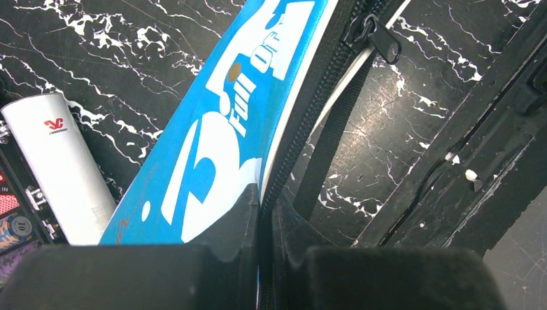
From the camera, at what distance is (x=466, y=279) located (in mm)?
31

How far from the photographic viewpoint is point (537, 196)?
0.400m

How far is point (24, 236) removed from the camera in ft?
1.258

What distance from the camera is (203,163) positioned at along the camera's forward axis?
0.148 m

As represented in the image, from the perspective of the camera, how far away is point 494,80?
0.384 metres

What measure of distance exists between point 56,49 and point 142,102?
132 mm

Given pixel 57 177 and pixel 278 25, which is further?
pixel 57 177

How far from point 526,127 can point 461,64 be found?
0.393 ft

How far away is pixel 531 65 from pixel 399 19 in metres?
0.178

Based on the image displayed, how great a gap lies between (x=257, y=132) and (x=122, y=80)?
34.1cm

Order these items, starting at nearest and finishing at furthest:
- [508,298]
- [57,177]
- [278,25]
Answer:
[278,25] → [57,177] → [508,298]

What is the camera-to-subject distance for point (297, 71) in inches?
4.10

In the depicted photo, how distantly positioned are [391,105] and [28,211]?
1.588ft

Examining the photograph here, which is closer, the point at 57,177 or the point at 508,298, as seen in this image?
the point at 57,177

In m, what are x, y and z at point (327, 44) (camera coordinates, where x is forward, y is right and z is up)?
(0.102, 0.018, 0.037)

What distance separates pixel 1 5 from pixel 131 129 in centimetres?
22.7

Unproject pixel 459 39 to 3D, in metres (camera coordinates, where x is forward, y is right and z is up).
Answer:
(0.377, 0.231, 0.144)

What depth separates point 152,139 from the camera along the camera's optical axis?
0.402 meters

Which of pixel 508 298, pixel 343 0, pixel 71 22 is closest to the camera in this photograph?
pixel 343 0

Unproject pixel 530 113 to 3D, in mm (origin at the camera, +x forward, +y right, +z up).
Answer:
(388, 329, 54)

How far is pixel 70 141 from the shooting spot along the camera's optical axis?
351mm

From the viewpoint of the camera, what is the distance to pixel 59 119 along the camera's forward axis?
34.5 cm

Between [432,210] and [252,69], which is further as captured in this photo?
[432,210]
